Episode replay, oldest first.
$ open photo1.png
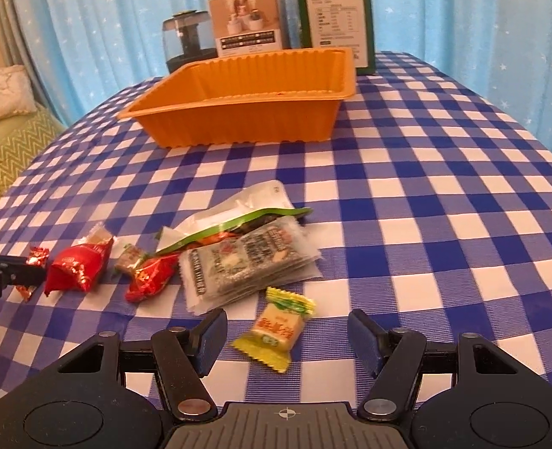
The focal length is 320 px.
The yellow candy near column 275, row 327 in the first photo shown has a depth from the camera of 6.3 in.
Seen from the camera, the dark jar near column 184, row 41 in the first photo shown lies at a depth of 23.9 in.
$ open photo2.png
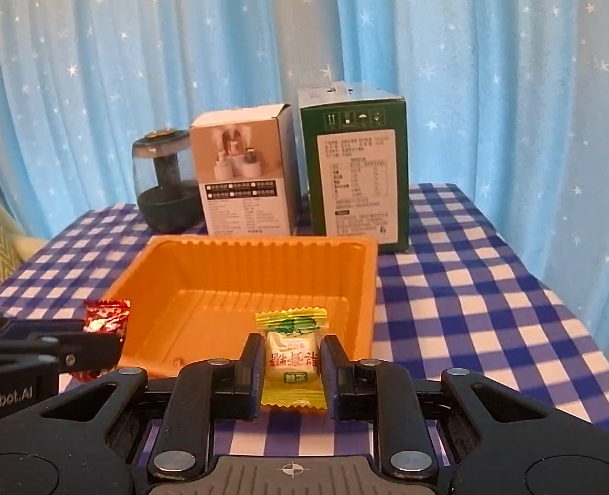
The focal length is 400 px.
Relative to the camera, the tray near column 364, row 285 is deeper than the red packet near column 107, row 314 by 6.9 in.
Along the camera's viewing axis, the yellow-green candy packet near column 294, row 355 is 5.3 in out.
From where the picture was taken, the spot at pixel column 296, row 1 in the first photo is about 17.2 in away.
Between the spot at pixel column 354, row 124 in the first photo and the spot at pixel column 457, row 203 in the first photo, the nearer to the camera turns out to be the spot at pixel column 457, row 203 in the first photo.
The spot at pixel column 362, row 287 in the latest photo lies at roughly 14.4 in from the camera.
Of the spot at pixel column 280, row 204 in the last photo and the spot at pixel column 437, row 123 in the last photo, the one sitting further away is the spot at pixel column 437, row 123 in the last photo.
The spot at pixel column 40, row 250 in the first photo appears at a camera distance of 9.4 in.
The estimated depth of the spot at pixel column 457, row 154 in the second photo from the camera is 28.8 in.
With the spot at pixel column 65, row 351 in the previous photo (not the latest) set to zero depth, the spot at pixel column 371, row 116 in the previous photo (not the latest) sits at 7.7 in.
